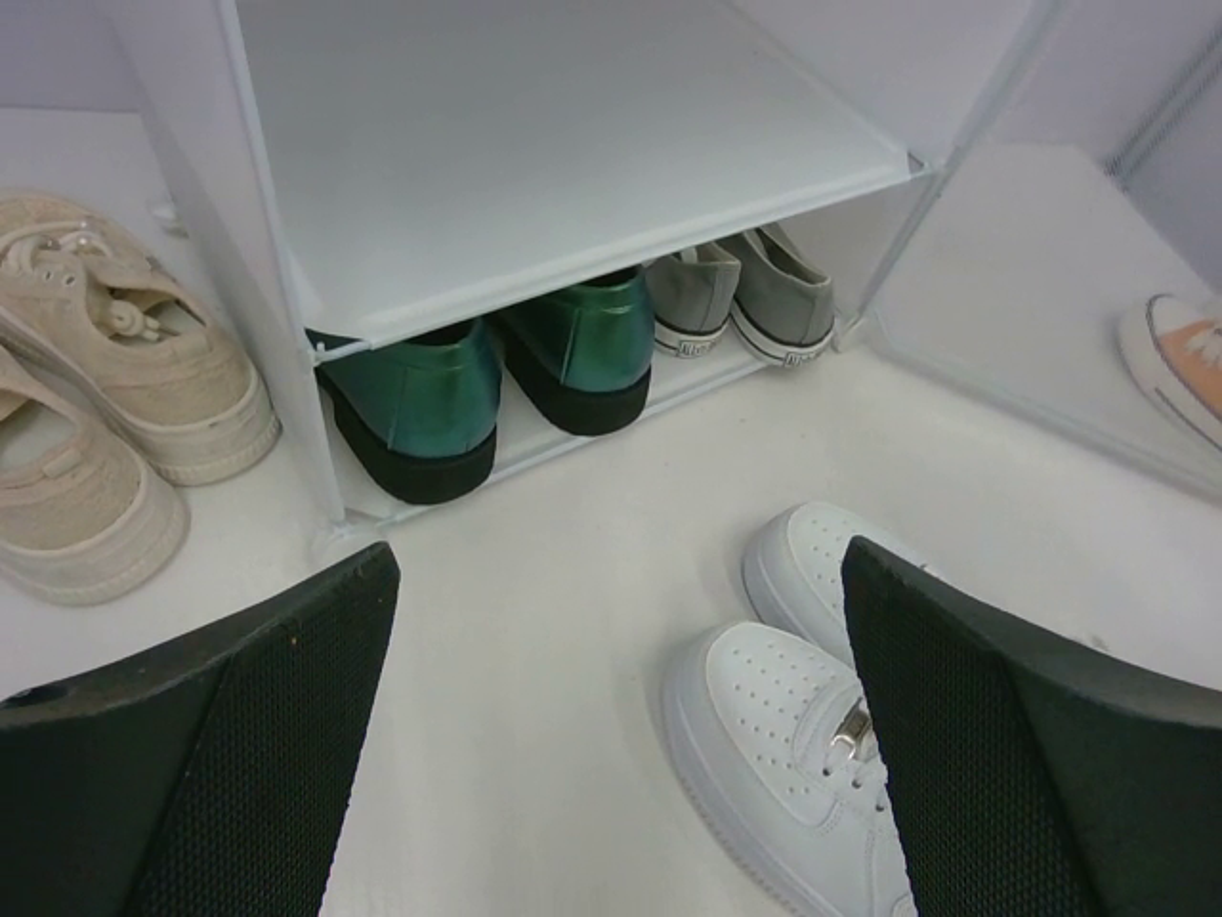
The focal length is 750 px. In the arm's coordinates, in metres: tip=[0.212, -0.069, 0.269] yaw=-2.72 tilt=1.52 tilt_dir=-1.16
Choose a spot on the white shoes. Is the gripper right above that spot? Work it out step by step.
White shoes: pixel (793, 734)
Spot straight below the gripper: (520, 822)
Offset right in the picture ≈ 0.119 m
Offset up in the picture ≈ 0.030 m
Picture right, in the arm's axes = (cos(yaw), sin(yaw)) = (cos(-2.72), sin(-2.72)) = (-0.912, -0.409)
Picture up, in the arm's axes = (-sin(yaw), cos(yaw)) = (0.409, -0.912)
Move = offset right · picture right + offset up · picture up = 0.119 · (-0.912, -0.409) + 0.030 · (0.409, -0.912) = (-0.096, -0.076) m
New position = tip + move = (0.212, -0.069) + (-0.096, -0.076) = (0.116, -0.145) m
Distance to move = √((-0.096)² + (-0.076)²) = 0.122 m
Lined up (within 0.02 m)? 0.122 ≥ 0.02, so no
